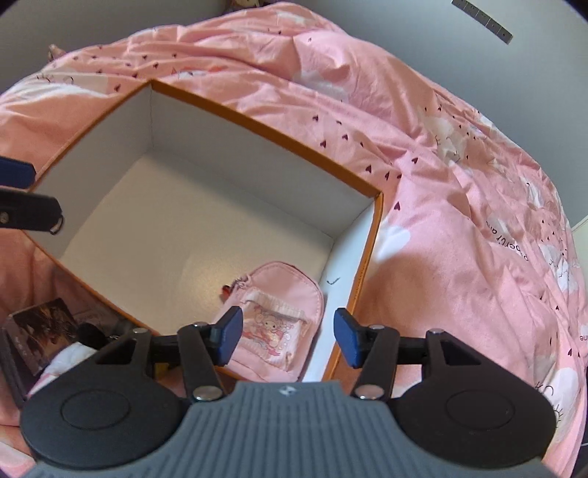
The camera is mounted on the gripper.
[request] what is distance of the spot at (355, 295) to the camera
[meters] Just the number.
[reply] 0.215
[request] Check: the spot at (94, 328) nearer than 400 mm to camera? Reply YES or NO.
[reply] YES
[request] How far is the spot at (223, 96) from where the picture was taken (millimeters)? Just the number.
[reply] 402
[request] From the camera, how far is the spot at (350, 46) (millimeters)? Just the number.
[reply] 496
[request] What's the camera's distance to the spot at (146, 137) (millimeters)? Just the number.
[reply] 309
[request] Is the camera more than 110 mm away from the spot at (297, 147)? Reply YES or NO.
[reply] YES
